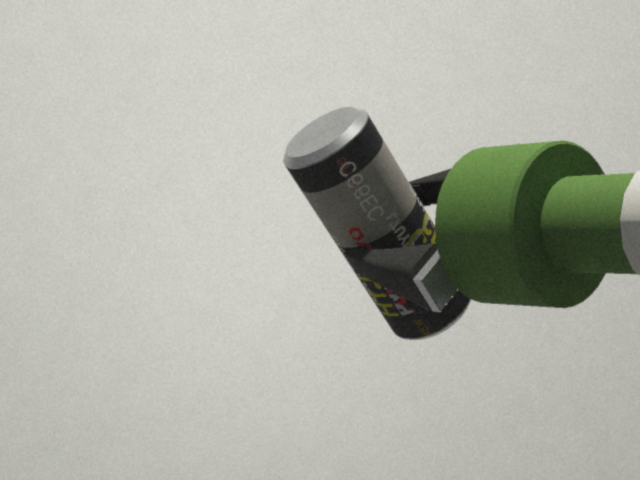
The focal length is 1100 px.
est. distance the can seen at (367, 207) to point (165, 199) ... 121.7 cm
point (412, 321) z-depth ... 62.3 cm
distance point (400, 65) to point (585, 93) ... 32.2 cm
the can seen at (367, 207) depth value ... 58.8 cm
